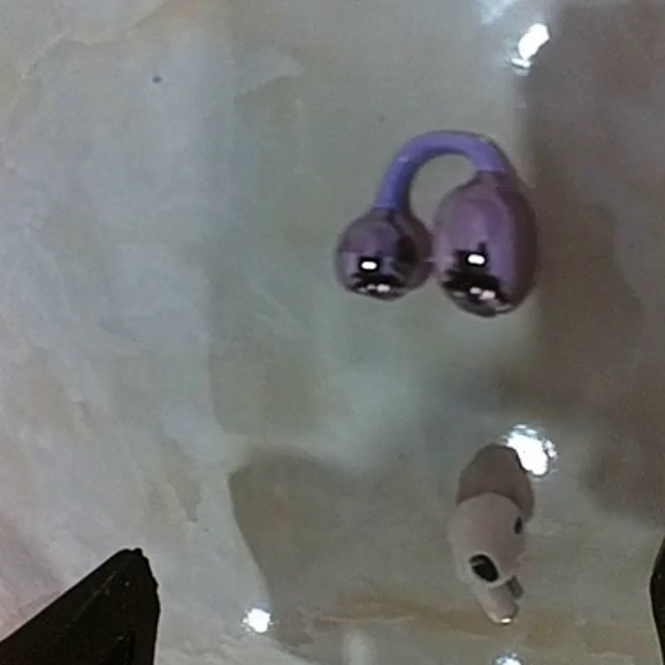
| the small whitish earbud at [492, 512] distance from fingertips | 2.0cm |
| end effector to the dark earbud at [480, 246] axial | 0.5cm |
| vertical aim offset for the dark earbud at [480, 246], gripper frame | 6.0cm up |
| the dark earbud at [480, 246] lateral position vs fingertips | 0.9cm right |
